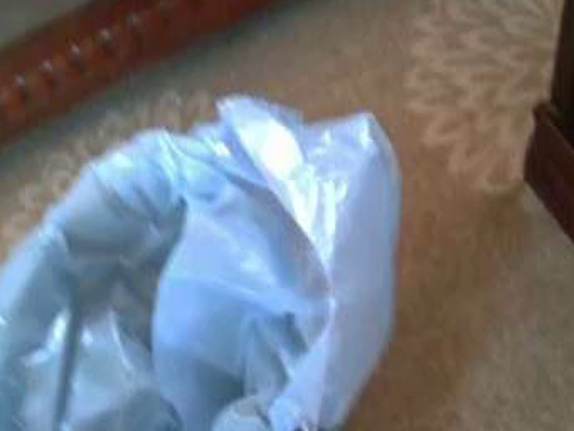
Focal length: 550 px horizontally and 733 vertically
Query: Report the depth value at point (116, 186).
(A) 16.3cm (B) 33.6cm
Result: B
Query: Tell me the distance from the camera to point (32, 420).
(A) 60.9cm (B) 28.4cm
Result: B
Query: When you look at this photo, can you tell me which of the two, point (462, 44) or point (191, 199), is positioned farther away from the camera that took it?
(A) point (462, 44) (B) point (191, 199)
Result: A
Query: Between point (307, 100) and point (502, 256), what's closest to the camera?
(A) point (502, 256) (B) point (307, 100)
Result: A
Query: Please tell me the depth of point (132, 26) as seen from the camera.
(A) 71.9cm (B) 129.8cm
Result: A
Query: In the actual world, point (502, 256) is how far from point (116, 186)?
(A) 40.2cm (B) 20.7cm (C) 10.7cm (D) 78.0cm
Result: A
